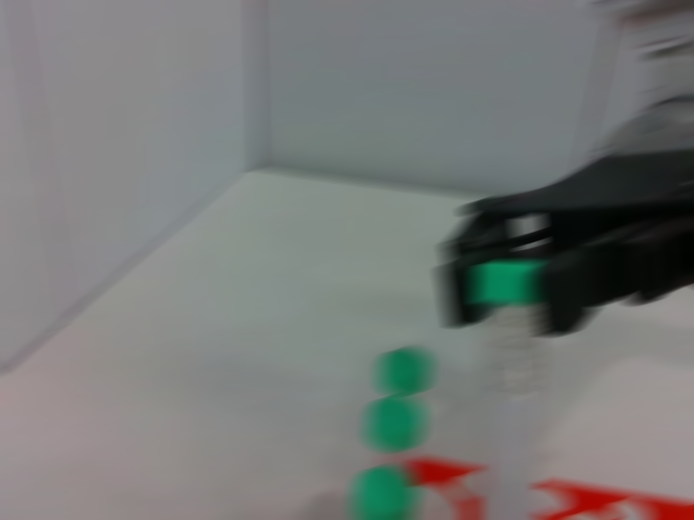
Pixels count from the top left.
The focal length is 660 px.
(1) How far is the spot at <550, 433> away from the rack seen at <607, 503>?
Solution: Around 11.4 centimeters.
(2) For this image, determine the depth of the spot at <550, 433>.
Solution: Around 42.5 centimeters.
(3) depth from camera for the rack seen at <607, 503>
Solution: Around 31.2 centimeters.
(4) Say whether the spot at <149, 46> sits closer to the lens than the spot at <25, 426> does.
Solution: No.
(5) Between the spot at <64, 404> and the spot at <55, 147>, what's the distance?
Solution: Around 17.4 centimeters.
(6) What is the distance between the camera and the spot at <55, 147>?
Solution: Around 45.8 centimeters.
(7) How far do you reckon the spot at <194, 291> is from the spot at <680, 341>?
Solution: Around 39.3 centimeters.
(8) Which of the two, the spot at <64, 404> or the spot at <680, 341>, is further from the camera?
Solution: The spot at <680, 341>.
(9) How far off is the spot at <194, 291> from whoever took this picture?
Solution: Around 55.1 centimeters.
